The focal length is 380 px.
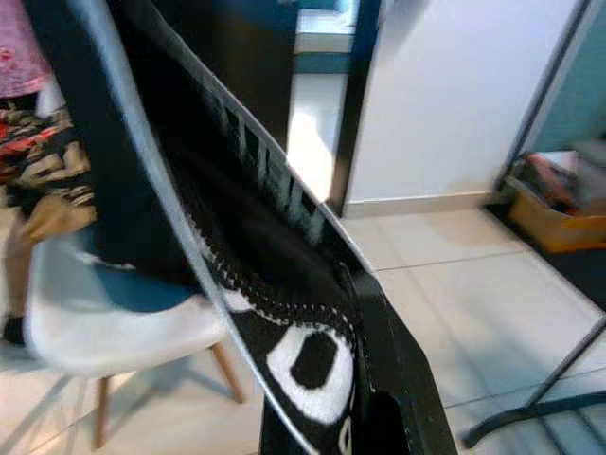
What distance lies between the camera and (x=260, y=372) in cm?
6.6

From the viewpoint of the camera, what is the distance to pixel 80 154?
538 millimetres

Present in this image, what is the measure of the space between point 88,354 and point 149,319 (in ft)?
0.37

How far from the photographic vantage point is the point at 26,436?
2.848 feet

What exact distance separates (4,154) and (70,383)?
0.69m

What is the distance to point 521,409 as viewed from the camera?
88.5 centimetres

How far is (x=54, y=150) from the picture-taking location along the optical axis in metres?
0.53

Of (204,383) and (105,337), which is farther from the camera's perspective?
(204,383)

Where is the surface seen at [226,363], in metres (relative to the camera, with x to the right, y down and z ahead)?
(-0.180, 0.334, 0.889)

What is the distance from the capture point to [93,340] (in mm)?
681

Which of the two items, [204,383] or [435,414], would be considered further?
[204,383]

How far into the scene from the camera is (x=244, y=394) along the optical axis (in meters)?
0.96

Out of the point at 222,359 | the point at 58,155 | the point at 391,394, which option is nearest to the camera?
the point at 391,394

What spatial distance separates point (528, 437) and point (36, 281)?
1168 mm

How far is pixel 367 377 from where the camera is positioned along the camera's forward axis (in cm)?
6.4

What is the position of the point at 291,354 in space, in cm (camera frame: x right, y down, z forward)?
(-0.2, 2.4, 6.9)

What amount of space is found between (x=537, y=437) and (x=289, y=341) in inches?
44.84

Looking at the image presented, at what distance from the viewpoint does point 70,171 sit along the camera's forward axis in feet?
1.76

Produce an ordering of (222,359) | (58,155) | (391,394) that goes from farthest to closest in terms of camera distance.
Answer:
(222,359) > (58,155) > (391,394)

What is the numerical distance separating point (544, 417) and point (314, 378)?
115.1cm

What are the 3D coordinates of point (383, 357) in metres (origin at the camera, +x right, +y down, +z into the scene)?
(0.014, 0.024, 0.067)

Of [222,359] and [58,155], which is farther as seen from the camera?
[222,359]

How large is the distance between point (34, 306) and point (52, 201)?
0.29m
